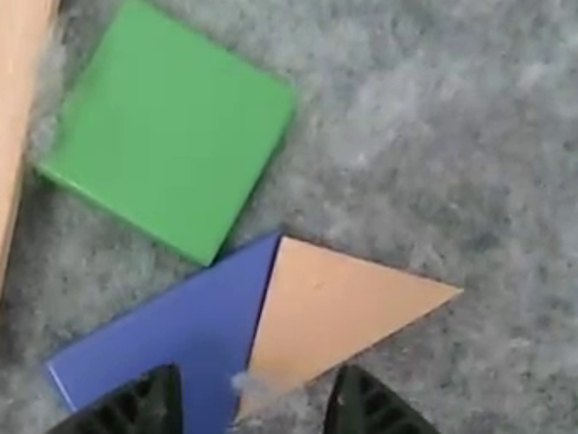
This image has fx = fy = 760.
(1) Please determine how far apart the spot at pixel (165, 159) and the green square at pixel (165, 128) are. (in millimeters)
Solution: 5
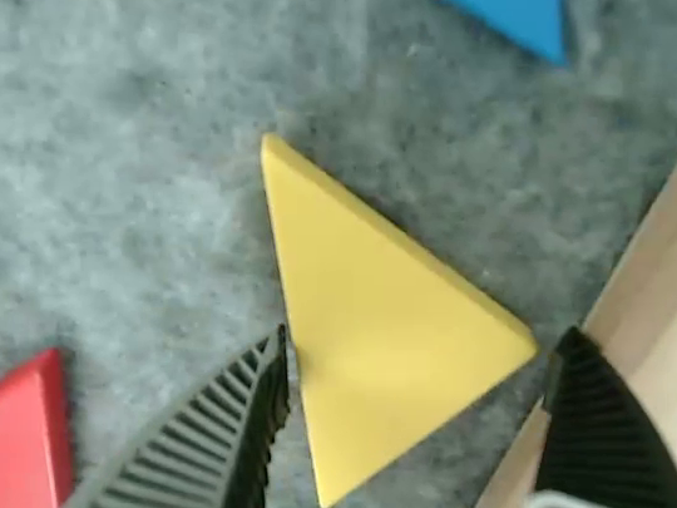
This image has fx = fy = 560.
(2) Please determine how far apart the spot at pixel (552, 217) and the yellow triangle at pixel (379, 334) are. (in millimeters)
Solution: 41
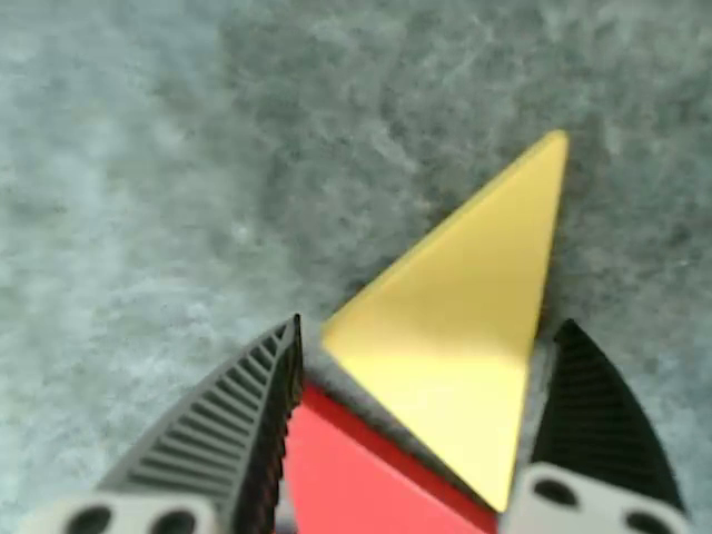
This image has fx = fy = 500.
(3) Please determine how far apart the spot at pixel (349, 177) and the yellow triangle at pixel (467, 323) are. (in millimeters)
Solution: 45
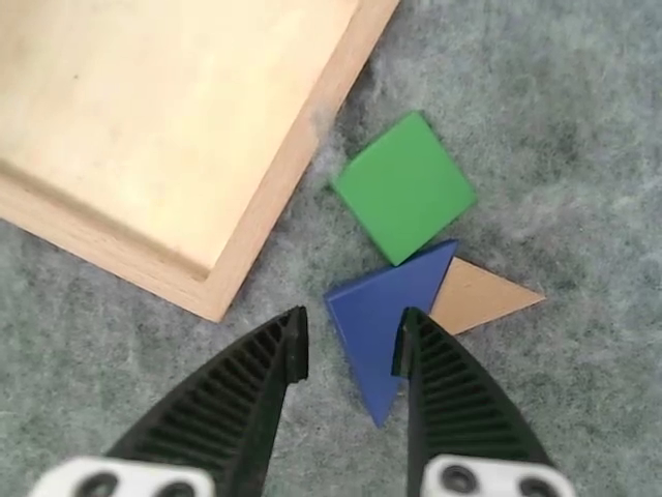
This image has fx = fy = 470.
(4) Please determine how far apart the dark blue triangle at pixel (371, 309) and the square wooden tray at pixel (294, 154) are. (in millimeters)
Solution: 56
